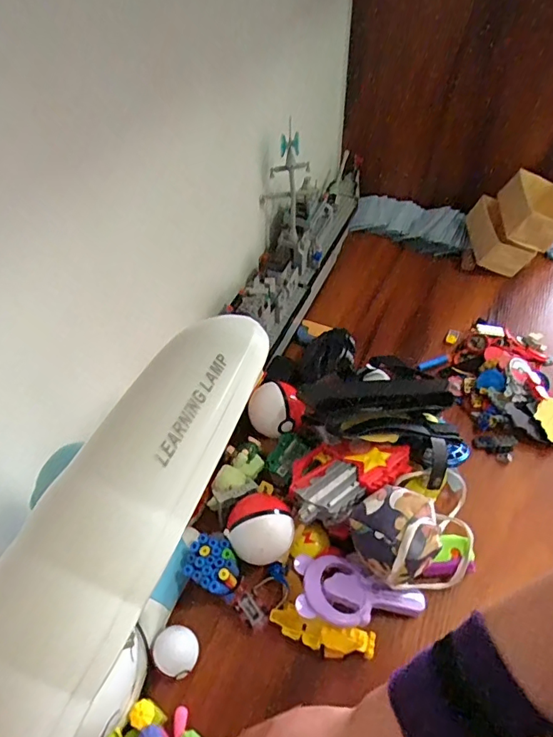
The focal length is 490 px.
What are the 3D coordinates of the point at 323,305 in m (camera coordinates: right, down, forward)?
(0.105, -0.141, 1.097)

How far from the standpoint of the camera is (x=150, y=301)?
0.88 metres

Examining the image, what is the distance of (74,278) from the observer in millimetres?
830

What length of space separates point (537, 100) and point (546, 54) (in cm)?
15.8

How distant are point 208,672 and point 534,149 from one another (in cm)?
92.9

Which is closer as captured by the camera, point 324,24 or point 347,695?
point 347,695

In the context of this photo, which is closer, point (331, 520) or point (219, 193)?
point (331, 520)

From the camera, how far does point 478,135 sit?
82.2cm

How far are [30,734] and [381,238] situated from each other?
94.4 cm

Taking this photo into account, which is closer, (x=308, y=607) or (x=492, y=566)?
(x=308, y=607)

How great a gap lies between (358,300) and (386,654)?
2.356ft

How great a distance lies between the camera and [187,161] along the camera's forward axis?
2.515 ft

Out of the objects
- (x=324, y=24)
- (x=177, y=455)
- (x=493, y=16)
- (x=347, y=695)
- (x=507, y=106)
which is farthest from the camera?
(x=324, y=24)

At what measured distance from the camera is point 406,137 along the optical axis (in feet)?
3.09

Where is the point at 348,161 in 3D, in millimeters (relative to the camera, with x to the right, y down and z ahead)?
(156, -451, 1064)

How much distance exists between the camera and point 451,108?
2.514ft

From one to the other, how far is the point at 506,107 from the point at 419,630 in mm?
713

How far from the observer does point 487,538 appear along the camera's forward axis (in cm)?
60.3

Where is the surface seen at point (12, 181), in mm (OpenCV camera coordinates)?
(-410, -291, 761)

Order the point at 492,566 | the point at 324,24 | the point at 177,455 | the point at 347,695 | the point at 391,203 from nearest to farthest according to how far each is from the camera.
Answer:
the point at 177,455 → the point at 347,695 → the point at 492,566 → the point at 324,24 → the point at 391,203

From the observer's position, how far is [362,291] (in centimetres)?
105.7

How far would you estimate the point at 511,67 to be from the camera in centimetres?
57.6

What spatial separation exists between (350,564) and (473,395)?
0.31 meters
